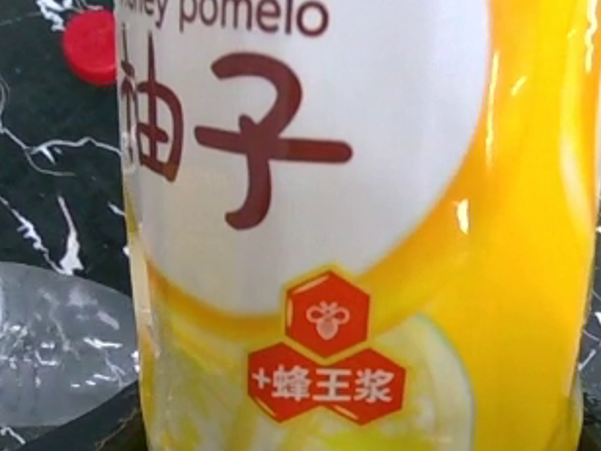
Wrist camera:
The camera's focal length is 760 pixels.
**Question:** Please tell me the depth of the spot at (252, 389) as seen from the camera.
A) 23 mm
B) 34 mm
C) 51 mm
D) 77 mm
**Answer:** D) 77 mm

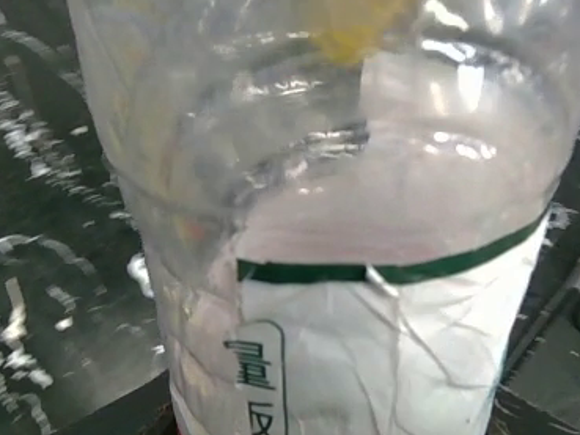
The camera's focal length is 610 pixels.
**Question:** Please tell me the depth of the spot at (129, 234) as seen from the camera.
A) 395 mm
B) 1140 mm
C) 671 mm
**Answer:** A) 395 mm

